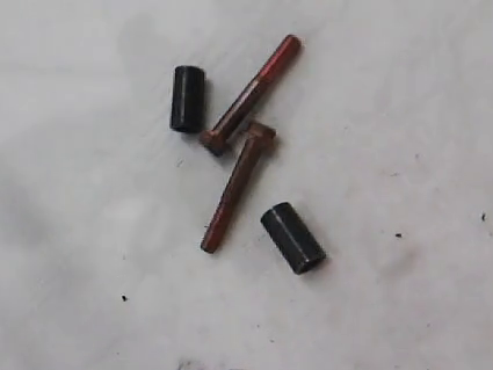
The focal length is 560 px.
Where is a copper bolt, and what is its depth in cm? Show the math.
Location: (216, 138)
Edge pixels: (208, 148), (299, 43)
Apparent size = √((299 − 208)² + (148 − 43)²) = 139 px
Physical size ≈ 7.7 cm
Depth = focal length × physical size / apparent size = 560 × 7.7 / 139 = 31.0 cm
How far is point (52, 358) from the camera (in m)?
0.369
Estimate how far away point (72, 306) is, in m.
0.369
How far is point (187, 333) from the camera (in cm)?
33.1
